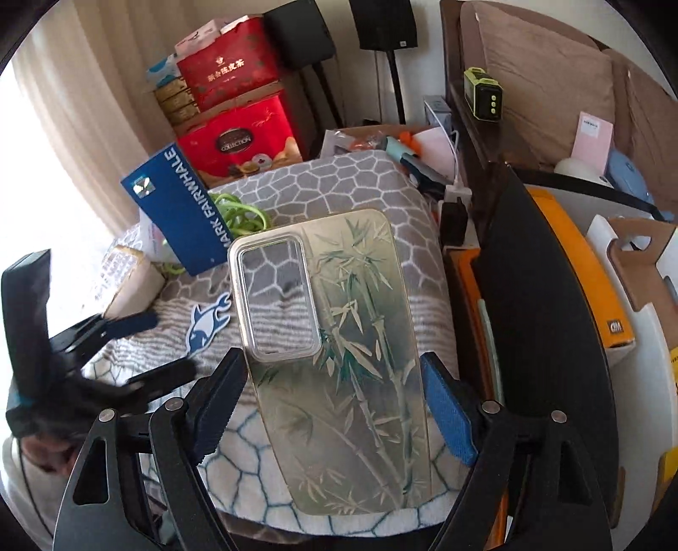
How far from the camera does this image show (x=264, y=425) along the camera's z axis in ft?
0.348

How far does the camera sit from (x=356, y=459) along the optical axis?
0.326 ft

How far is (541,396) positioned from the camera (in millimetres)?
110

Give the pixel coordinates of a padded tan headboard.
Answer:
(546, 71)

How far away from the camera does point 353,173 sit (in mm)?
302

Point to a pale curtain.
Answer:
[85,106]

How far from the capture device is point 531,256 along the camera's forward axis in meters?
0.133

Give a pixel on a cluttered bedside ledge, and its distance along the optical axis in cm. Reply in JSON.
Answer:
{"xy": [479, 126], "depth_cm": 36.9}

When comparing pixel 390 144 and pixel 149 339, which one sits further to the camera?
pixel 390 144

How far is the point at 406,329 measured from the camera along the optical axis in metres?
0.109

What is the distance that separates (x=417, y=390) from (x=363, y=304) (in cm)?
4.7

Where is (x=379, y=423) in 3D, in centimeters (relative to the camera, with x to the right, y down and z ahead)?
(2.1, 6.3, 10.3)

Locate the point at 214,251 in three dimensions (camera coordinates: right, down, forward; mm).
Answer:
(-123, -32, 254)

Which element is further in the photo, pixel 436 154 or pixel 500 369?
pixel 436 154

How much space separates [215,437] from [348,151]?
0.700m

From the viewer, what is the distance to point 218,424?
7.3 centimetres

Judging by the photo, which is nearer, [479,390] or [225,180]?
[479,390]

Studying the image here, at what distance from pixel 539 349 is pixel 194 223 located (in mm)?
303

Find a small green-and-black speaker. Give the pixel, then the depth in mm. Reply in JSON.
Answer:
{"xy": [483, 96], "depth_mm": 328}

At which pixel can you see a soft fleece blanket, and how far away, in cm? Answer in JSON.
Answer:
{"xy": [339, 178], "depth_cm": 30.2}

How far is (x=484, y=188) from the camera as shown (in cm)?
36.4

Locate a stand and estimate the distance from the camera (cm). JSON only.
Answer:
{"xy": [396, 86], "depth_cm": 70.7}

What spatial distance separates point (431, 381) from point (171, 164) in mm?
242
